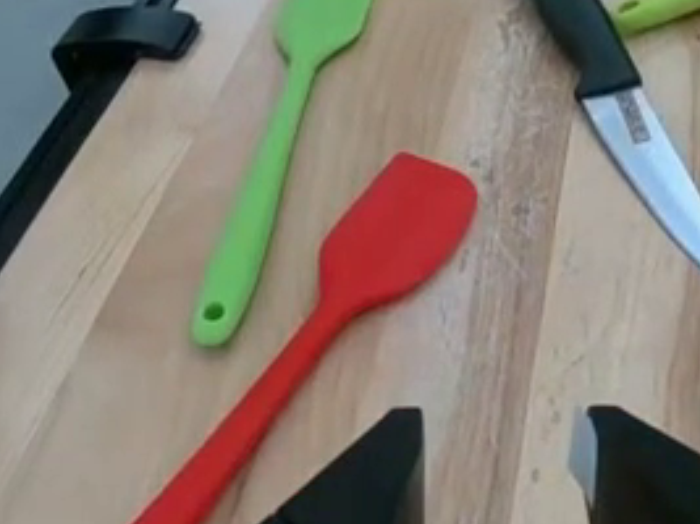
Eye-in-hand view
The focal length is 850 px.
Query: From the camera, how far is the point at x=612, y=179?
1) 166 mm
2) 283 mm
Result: 2)
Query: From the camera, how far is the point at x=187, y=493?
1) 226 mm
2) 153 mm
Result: 1)
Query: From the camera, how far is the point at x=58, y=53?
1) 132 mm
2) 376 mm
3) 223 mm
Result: 2)
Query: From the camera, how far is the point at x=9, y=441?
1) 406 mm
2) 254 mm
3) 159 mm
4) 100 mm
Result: 2)
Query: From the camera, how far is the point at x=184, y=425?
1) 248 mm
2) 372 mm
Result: 1)
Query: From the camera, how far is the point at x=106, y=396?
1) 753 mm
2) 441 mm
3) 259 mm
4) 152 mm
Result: 3)
